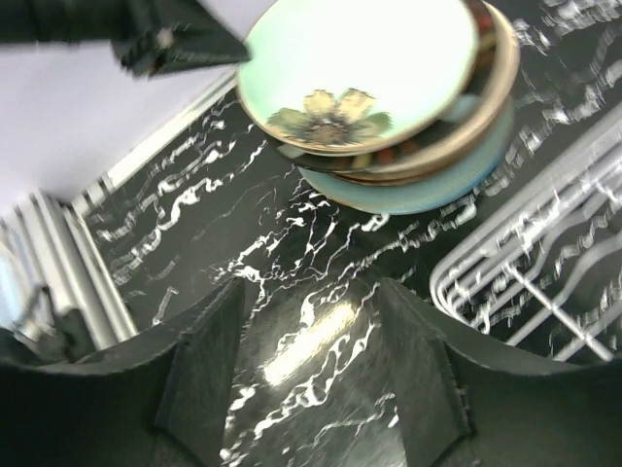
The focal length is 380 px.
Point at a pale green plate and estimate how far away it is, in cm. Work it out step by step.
Pixel: (346, 77)
Edges: (238, 77), (468, 77)
Size in the image = 468 − 238 = 230 px
True size ≈ 19.1 cm
Depth = focal length × true size ÷ size in the image = 380 × 19.1 ÷ 230 = 31.6 cm
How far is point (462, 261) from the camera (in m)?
0.365
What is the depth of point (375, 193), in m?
0.356
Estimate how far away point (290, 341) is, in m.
0.387
